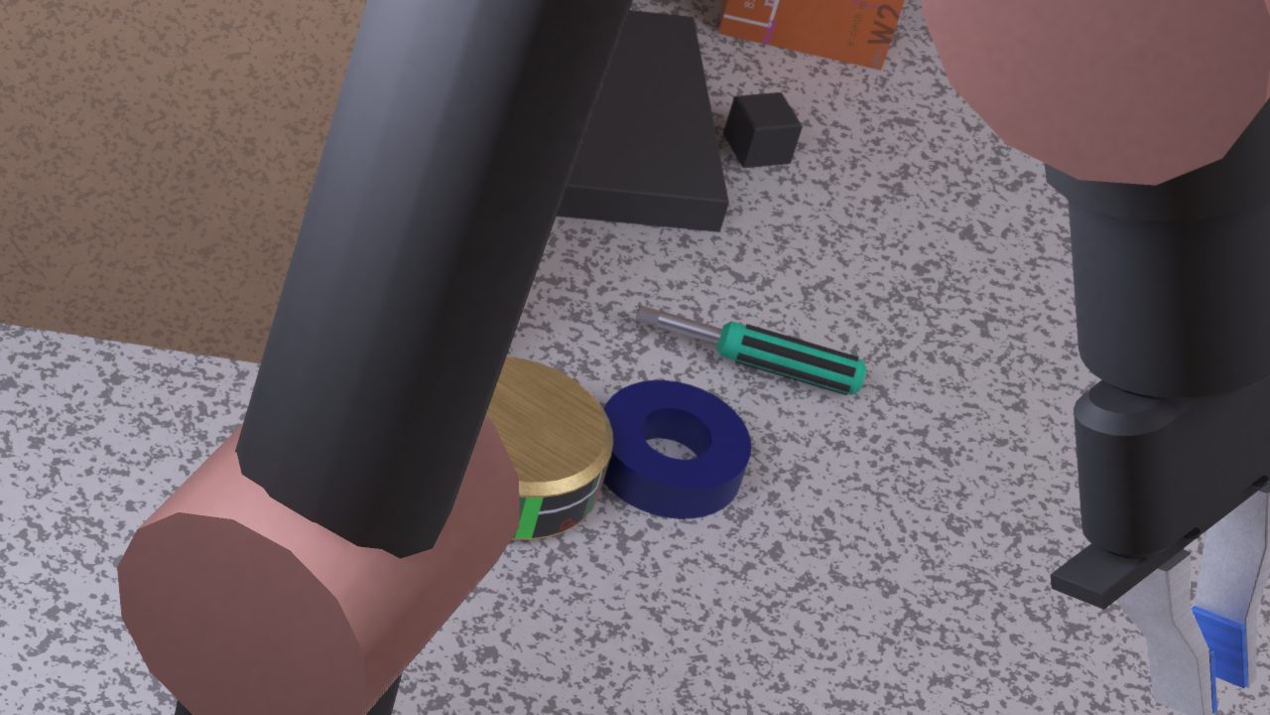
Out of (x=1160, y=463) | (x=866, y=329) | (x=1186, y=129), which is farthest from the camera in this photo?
(x=866, y=329)

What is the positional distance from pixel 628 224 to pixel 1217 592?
67.0 cm

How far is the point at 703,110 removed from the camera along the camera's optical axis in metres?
1.83

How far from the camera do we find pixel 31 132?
5.167ft

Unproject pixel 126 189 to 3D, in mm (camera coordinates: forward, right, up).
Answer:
(1596, -215, 71)

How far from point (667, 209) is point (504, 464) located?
1.557ft

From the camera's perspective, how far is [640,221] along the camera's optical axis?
5.871 feet

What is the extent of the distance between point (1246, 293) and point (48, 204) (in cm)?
68.5

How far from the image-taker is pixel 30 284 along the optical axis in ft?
5.35

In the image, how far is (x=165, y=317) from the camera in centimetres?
164.5

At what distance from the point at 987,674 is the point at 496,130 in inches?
22.07

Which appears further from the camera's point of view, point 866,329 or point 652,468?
point 866,329

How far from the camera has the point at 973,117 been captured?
191.2cm

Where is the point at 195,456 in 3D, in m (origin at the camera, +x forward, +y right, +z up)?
(1.613, -0.187, -0.042)

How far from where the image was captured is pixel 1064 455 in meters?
1.74

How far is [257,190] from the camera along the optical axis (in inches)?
62.86

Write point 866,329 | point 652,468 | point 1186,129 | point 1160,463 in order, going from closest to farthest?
point 1186,129 < point 1160,463 < point 652,468 < point 866,329

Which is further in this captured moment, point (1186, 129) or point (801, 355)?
point (801, 355)

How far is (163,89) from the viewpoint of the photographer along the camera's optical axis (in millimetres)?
1560

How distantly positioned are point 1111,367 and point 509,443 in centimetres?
56.0

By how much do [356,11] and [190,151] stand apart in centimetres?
10.3

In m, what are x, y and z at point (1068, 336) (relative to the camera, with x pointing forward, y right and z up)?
(1.801, 0.206, 0.010)

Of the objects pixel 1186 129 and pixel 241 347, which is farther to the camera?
pixel 241 347
